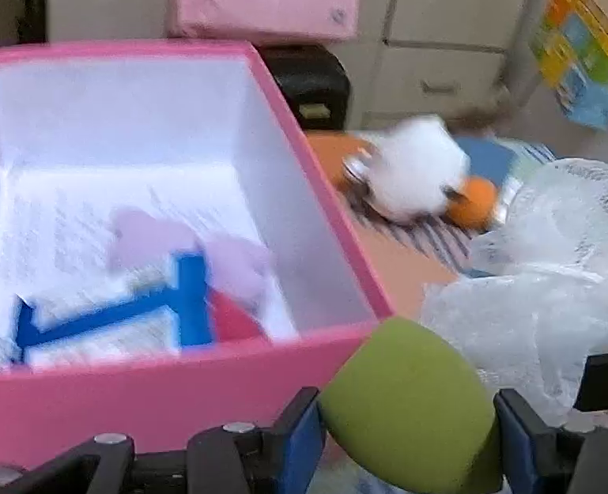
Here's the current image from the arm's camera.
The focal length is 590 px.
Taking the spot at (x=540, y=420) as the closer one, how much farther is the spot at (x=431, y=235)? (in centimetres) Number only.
34.6
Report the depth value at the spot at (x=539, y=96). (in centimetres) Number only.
125.3
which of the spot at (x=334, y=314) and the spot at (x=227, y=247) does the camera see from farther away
spot at (x=227, y=247)
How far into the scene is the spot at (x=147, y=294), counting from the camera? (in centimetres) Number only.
29.6
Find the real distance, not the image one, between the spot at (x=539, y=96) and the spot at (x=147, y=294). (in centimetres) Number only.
119.7
